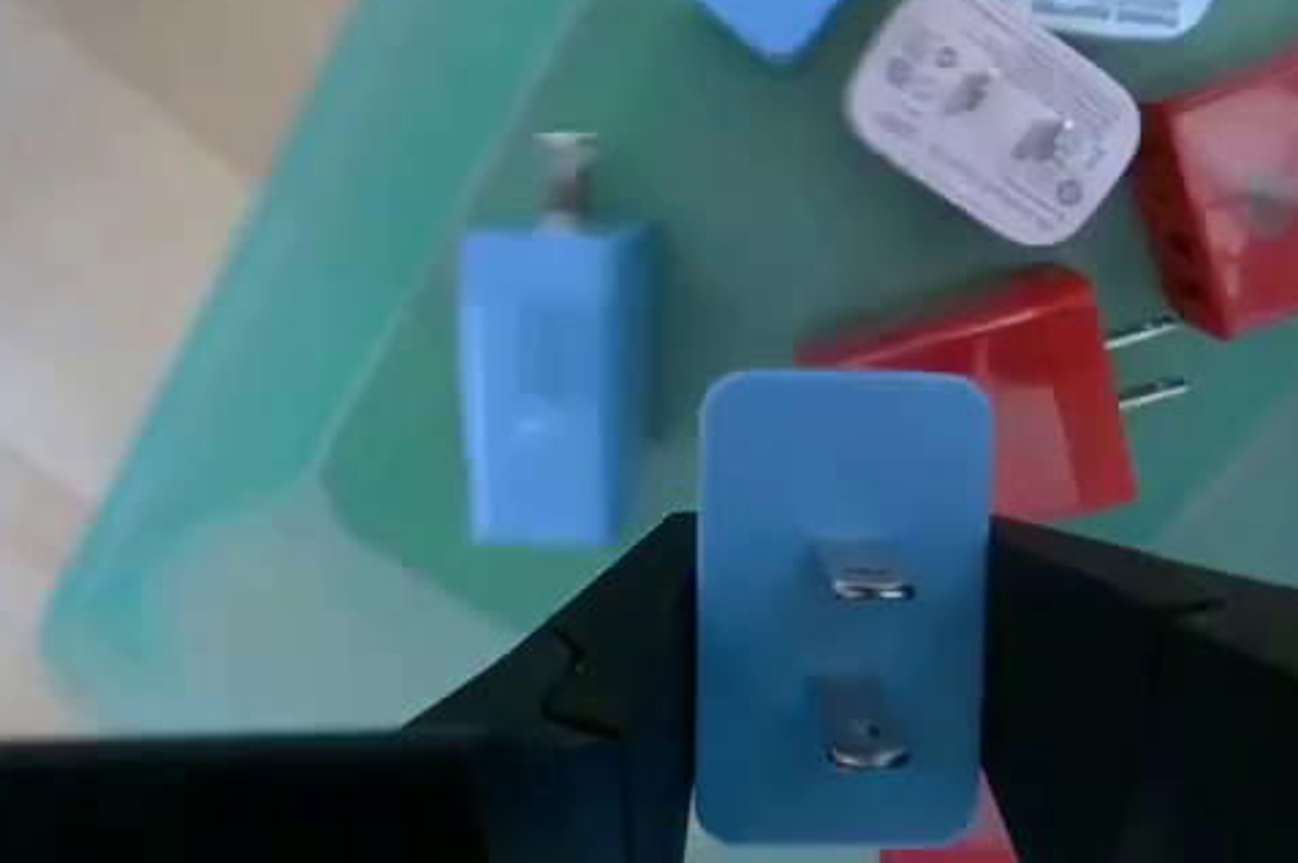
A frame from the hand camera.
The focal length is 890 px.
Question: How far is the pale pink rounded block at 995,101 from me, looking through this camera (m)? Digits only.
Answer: 0.132

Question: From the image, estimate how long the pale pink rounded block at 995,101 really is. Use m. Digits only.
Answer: 0.044

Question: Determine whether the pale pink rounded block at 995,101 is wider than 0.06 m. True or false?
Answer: false

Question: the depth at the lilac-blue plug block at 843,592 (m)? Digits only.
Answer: 0.081

